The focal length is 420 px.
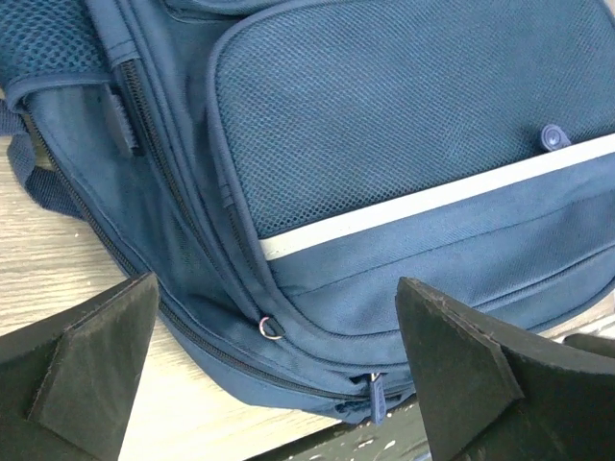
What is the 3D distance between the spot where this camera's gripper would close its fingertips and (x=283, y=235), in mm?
29

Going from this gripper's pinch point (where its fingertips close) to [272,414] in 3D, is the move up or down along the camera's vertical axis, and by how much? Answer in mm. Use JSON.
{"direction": "down", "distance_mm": 127}

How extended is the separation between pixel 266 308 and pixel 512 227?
0.13m

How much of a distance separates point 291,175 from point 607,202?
180 mm

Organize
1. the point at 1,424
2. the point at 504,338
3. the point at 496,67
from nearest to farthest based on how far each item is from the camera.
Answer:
1. the point at 1,424
2. the point at 504,338
3. the point at 496,67

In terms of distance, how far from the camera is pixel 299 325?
18.4 centimetres

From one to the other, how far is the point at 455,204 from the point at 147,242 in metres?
0.15

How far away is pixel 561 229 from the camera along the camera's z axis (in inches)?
8.77

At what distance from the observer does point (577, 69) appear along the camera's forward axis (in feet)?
0.80

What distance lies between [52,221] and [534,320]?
27.6 centimetres

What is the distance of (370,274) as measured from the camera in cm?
18.6

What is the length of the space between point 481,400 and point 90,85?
0.643 feet

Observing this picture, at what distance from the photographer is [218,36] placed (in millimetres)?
185

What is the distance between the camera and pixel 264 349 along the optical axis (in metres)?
0.21

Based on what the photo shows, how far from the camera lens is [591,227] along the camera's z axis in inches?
8.97

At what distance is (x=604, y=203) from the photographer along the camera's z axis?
0.767 feet

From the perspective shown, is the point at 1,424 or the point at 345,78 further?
the point at 345,78

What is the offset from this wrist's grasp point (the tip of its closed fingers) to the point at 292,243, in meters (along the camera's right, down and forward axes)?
(0.006, -0.013, 0.024)

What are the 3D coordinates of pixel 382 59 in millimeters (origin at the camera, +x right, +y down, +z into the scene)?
(35, -80, 196)

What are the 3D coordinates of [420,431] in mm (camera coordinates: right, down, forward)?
(115, 206, 428)

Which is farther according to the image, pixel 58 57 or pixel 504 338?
pixel 58 57

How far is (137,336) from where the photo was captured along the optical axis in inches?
4.98

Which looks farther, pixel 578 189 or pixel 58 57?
pixel 578 189

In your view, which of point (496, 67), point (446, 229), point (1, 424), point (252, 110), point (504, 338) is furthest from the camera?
point (496, 67)

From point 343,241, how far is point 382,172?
0.04 metres

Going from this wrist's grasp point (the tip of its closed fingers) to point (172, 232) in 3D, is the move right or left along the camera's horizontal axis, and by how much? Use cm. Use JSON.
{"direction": "left", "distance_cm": 5.6}

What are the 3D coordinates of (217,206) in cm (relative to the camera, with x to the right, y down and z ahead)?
(-4.1, -1.1, 18.7)
